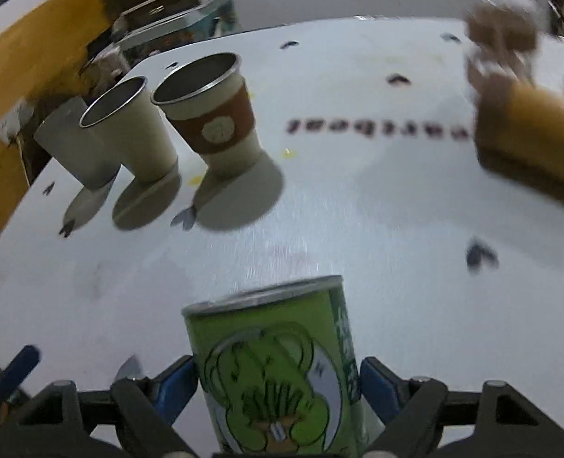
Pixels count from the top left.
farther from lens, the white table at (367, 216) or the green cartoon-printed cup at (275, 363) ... The white table
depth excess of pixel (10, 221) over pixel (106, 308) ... 19 cm
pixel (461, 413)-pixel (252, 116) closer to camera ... Pixel (461, 413)
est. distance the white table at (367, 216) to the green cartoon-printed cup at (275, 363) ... 18 cm
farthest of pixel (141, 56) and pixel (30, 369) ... Pixel (141, 56)
